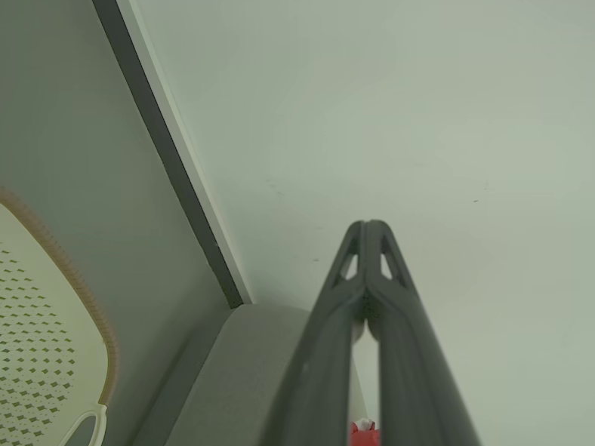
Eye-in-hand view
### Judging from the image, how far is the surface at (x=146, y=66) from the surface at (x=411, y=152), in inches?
17.9 in

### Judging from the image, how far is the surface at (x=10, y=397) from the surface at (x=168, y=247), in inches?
13.8 in

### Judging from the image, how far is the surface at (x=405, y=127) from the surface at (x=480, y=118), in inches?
4.8 in

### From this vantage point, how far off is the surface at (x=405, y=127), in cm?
58.1 cm

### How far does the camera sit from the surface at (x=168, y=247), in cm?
77.1 cm

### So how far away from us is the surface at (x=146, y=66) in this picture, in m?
0.615 m

